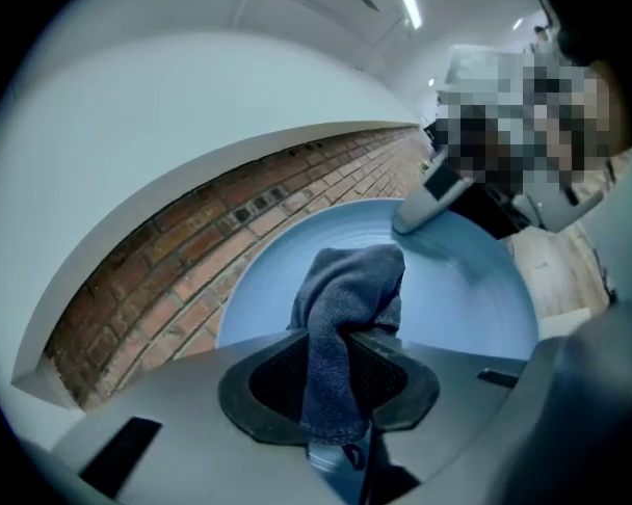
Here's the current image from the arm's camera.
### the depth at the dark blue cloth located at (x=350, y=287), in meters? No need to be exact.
0.11 meters.

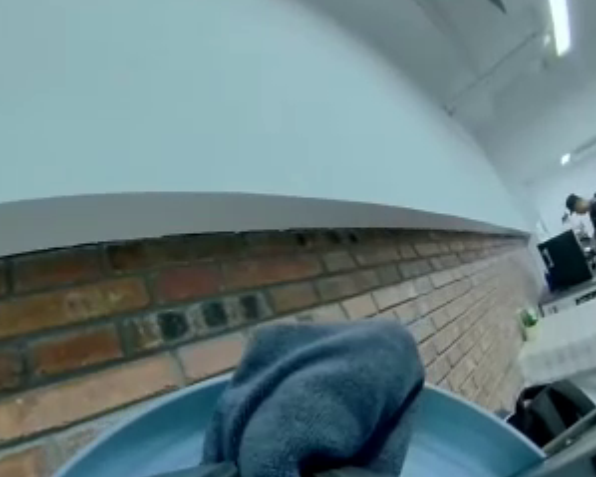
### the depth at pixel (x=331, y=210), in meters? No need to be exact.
0.55 meters.

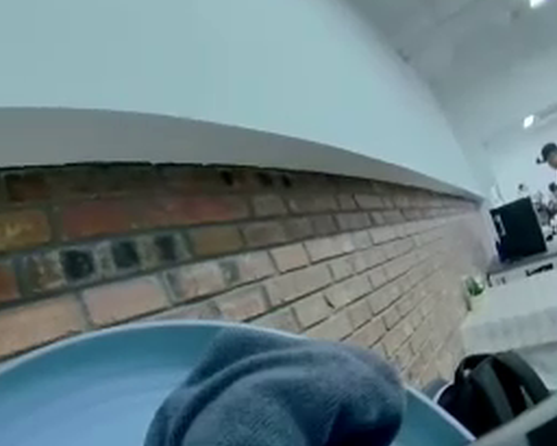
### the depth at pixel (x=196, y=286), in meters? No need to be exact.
0.47 meters.

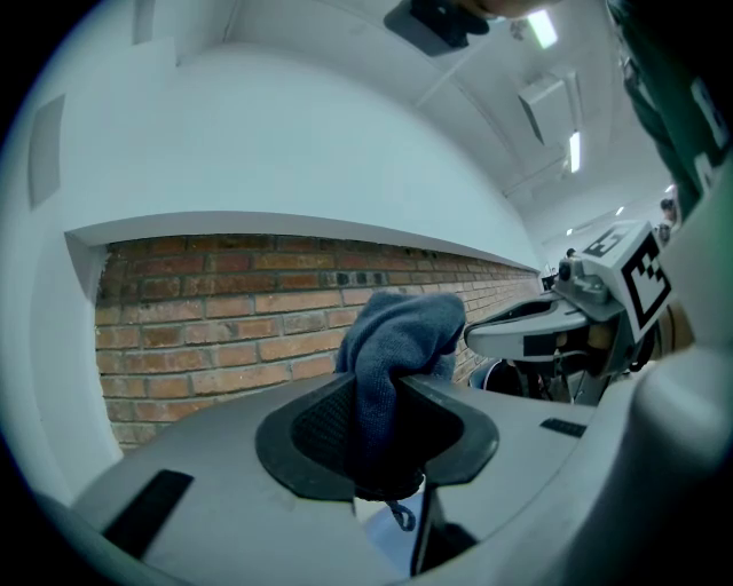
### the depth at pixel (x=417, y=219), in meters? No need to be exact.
0.56 meters.

